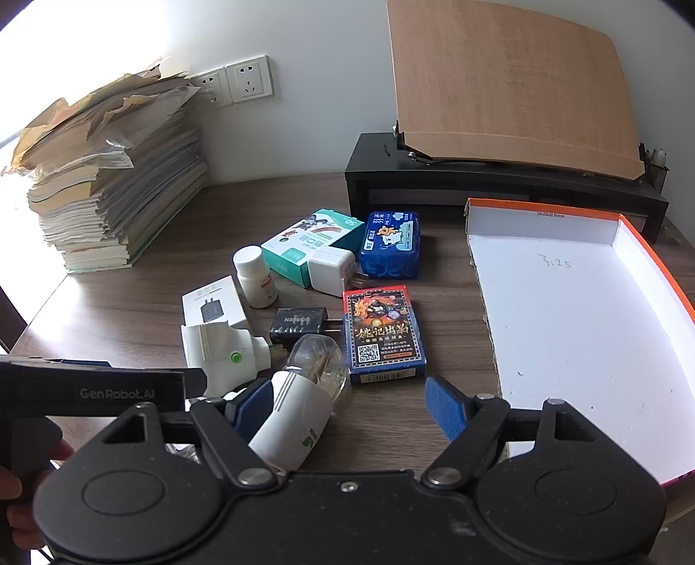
Need the camera-distance difference: the surface at (130, 257) minus the surface at (468, 129). Answer: 7.9 cm.
How far is the cardboard box at (565, 326) from me, looking through this camera? Answer: 25.3 cm.
What's the camera's distance to the surface at (122, 101)? Answer: 30.0 cm.
What's the camera depth reading for the surface at (533, 56)? Answer: 29.9 cm.
Which of these is closer to the viewer: the surface at (371, 279) or the surface at (508, 342)? Answer: The surface at (508, 342).
